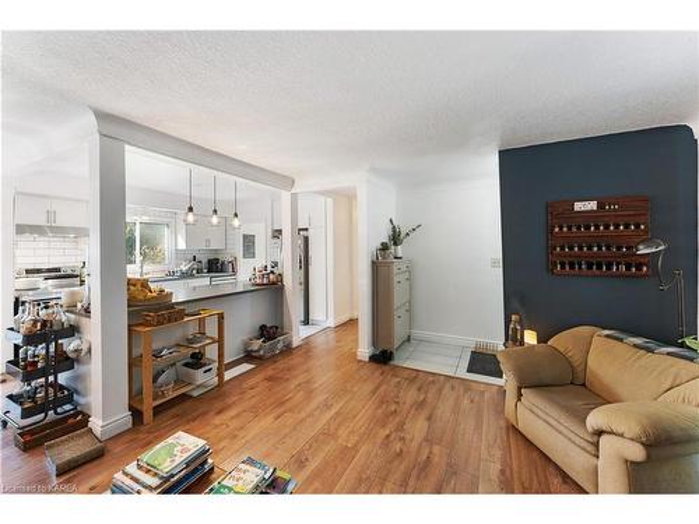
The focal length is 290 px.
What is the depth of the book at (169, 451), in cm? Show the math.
Opposite edges: (148, 470), (200, 437)
Actual size ≈ 25.8 cm
Size in pixels = √((200 − 148)² + (470 − 437)²) = 62 px
Depth = focal length × actual size ÷ size in pixels = 290 × 25.8 ÷ 62 = 120.7 cm
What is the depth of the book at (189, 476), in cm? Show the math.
Opposite edges: (163, 494), (212, 459)
Actual size ≈ 24.8 cm
Size in pixels = √((212 − 163)² + (494 − 459)²) = 60 px
Depth = focal length × actual size ÷ size in pixels = 290 × 24.8 ÷ 60 = 119.9 cm
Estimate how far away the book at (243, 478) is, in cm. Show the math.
Opposite edges: (204, 492), (274, 467)
Actual size ≈ 28.9 cm
Size in pixels = √((274 − 204)² + (492 − 467)²) = 74 px
Depth = focal length × actual size ÷ size in pixels = 290 × 28.9 ÷ 74 = 113.3 cm
